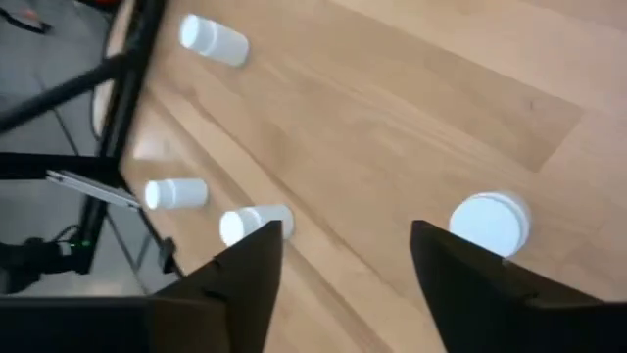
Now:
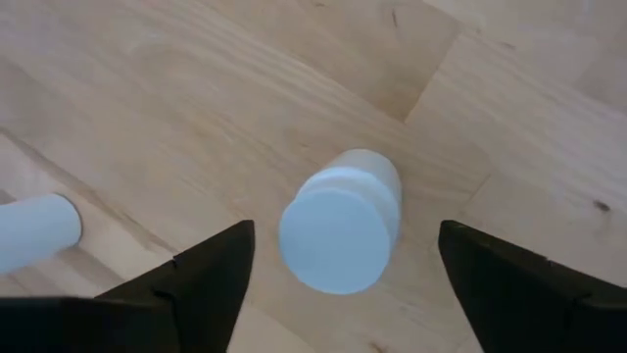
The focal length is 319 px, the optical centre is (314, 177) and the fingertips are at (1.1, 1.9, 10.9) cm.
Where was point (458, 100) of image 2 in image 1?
[583, 160]
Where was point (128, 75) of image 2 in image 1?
[346, 136]
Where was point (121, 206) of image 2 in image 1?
[324, 218]
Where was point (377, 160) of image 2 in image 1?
[516, 196]
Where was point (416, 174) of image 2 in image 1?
[546, 210]
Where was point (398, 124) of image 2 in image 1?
[531, 173]
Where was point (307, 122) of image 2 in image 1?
[463, 169]
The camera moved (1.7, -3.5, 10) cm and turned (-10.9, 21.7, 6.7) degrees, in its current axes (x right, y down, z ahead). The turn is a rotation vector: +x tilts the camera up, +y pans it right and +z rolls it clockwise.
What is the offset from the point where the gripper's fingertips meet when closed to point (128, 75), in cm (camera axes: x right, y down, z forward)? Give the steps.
In image 1: (346, 136)
Lens distortion: small
Without the rotation = (346, 136) rotated by (10.9, -21.7, -6.7) degrees = (212, 72)
Disparity in x = 212 - 128 = 84 px
Pixels from centre = 212 - 314 = -102 px
Depth = (focal length * move right - pixels from centre * move ahead) / disparity = (319 * 1.7 - (-102) * 10) / 84 = (542.3 - (-1020)) / 84 = 1562.3 / 84 = 18.6 cm
Right of the camera: about -10.9 cm
Down from the camera: about -6.1 cm
From the fingertips = (right, down, depth) - fingertips = (-10.9, -6.1, 18.6) - (1.1, 1.9, 10.9) = (-12.0, -8.0, 7.7) cm
If I closed now, would that point be between the fingertips? no
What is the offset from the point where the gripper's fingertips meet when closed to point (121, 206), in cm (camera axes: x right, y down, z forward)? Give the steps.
In image 1: (324, 218)
Lens distortion: small
Without the rotation = (324, 218) rotated by (10.9, -21.7, -6.7) degrees = (200, 163)
Disparity in x = 200 - 121 = 79 px
Pixels from centre = 200 - 314 = -114 px
Depth = (focal length * move right - pixels from centre * move ahead) / disparity = (319 * 1.7 - (-114) * 10) / 79 = (542.3 - (-1140)) / 79 = 1682.3 / 79 = 21.3 cm
Right of the camera = (x - centre x) * depth / focal length = (121 - 314) * 21.3 / 319 = -12.9 cm
Down from the camera = (y - centre y) * depth / focal length = (206 - 177) * 21.3 / 319 = 1.9 cm
From the fingertips = (right, down, depth) - fingertips = (-12.9, 1.9, 21.3) - (1.1, 1.9, 10.9) = (-14.0, 0.0, 10.4) cm
If I closed now, would that point be between the fingertips? no
